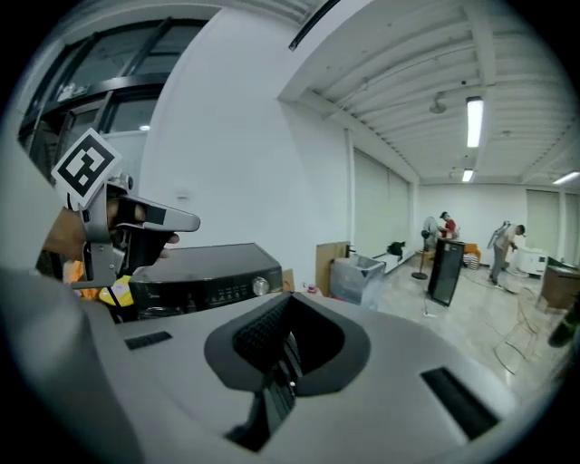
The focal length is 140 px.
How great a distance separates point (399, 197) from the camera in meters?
3.35

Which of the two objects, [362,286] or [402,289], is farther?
[402,289]

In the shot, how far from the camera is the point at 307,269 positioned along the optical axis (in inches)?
62.42

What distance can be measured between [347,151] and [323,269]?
68.02 inches

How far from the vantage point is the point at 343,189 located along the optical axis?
1.81 metres

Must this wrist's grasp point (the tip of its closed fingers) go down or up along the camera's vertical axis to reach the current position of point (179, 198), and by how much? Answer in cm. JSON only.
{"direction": "up", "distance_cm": 28.2}

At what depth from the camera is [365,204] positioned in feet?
7.86

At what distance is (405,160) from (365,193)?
6.817ft

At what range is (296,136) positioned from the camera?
1.38 metres

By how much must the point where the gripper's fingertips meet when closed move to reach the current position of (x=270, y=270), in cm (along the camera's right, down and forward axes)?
(-8.2, 11.3, 41.3)

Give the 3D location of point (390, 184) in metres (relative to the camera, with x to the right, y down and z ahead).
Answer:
(2.454, -1.107, 2.984)

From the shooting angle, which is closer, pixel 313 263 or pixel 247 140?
pixel 247 140

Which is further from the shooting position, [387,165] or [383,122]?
[387,165]

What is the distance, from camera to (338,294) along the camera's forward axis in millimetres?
1573

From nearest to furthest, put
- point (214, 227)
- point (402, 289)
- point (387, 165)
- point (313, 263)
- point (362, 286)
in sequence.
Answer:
point (214, 227), point (362, 286), point (313, 263), point (402, 289), point (387, 165)

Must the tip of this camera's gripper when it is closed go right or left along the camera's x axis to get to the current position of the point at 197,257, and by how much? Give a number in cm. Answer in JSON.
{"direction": "left", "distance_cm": 46.2}

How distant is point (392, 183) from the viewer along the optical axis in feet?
10.09

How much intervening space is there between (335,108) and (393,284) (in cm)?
334.3

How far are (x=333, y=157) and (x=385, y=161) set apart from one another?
75.09 inches

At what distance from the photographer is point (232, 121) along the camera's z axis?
1021 mm

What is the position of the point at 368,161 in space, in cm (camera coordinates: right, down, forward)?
(151.3, -133.7, 241.8)

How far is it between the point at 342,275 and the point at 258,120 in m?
1.93

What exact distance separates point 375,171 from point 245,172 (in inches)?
106.97

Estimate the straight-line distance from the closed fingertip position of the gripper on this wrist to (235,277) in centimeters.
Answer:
41.2

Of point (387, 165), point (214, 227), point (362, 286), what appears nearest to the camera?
point (214, 227)

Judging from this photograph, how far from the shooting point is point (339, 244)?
1795 millimetres

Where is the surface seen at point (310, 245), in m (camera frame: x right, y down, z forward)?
(0.199, 0.198, 1.577)
